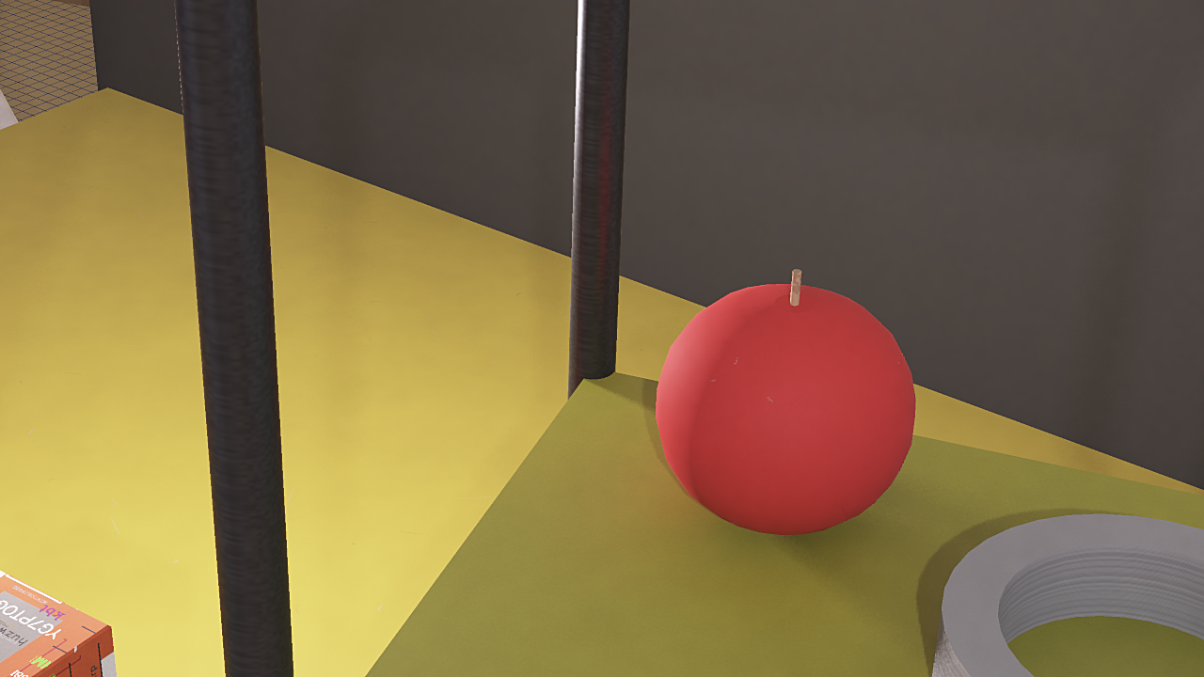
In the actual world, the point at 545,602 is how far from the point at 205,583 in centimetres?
53.7 cm
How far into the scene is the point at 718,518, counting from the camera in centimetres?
60.0 cm
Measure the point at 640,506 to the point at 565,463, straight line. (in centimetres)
3.1 cm
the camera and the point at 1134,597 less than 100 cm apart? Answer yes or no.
yes
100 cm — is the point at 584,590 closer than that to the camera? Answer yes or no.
yes
